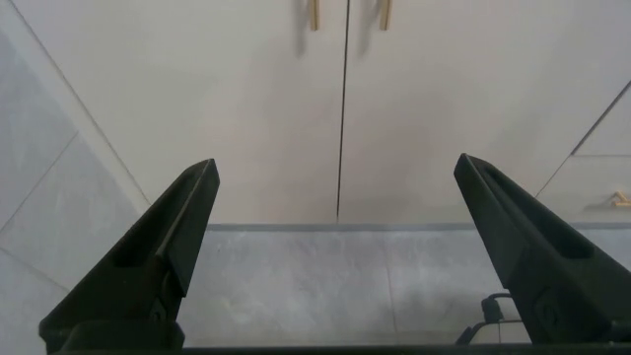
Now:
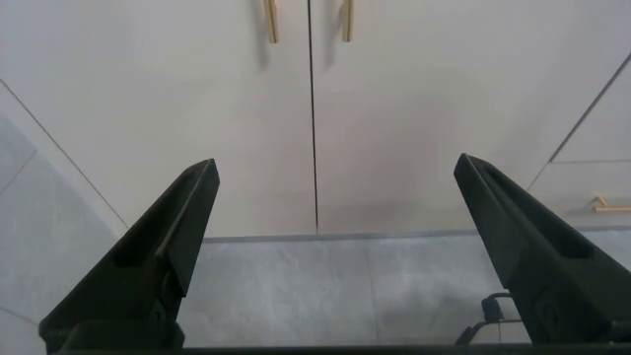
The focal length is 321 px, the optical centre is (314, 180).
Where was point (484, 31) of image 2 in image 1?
[515, 23]
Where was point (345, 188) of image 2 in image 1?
[368, 178]
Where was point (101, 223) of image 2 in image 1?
[129, 206]
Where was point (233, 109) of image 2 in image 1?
[267, 96]
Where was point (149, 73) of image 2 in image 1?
[191, 58]
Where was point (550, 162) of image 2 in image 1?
[572, 155]
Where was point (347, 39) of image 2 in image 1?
[384, 28]
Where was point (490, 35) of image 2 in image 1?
[520, 27]
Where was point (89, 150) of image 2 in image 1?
[126, 132]
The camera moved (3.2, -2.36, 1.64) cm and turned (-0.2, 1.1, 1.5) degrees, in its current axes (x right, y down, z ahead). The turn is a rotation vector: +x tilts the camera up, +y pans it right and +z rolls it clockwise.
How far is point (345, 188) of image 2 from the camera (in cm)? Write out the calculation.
Same point in image 1: (368, 178)
Lens distortion: small
Corrected for the turn = (368, 178) rotated by (0.2, -1.1, -1.5) degrees = (362, 176)
Parallax in x = 362 - 345 = 17 px
Pixels from centre = 362 - 314 = 48 px
Depth = (focal length × move right - pixels from centre × move ahead) / parallax = (321 × 3.2 - 48 × 1.64) / 17 = (1027.2 - 78.72) / 17 = 948.48 / 17 = 55.8 cm
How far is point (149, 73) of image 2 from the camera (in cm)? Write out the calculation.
Same point in image 1: (191, 58)
Lens distortion: small
Corrected for the turn = (191, 58) rotated by (0.2, -1.1, -1.5) degrees = (181, 59)
Parallax in x = 181 - 149 = 32 px
Pixels from centre = 181 - 314 = -133 px
Depth = (focal length × move right - pixels from centre × move ahead) / parallax = (321 × 3.2 - (-133) × 1.64) / 32 = (1027.2 - (-218.12)) / 32 = 1245.32 / 32 = 38.9 cm
